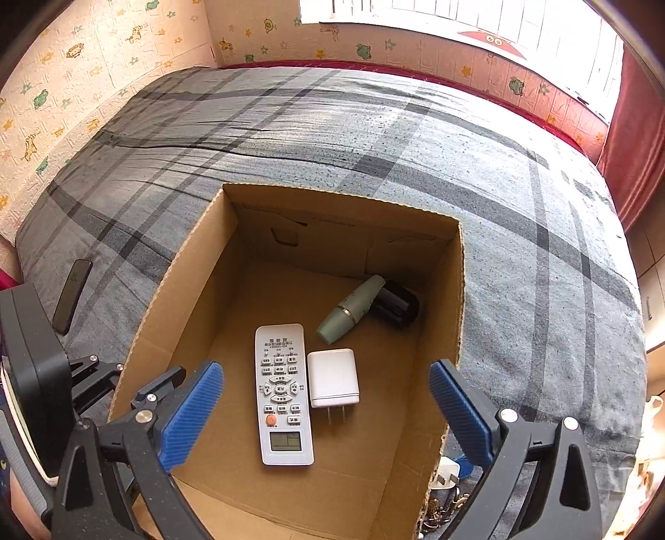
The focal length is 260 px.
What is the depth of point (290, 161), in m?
0.40
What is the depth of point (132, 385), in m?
0.14
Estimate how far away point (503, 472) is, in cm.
4.2
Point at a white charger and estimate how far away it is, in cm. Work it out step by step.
Location: (331, 370)
Opposite edges: (309, 388), (358, 383)
Span in pixels = √((358 − 309)² + (388 − 383)²) = 49 px
True span ≈ 4.2 cm
Distance = focal length × true span / span in pixels = 260 × 4.2 / 49 = 22.3 cm
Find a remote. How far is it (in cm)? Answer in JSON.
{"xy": [282, 402], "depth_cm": 20.8}
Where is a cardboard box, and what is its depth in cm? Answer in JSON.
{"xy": [269, 254], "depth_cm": 28.7}
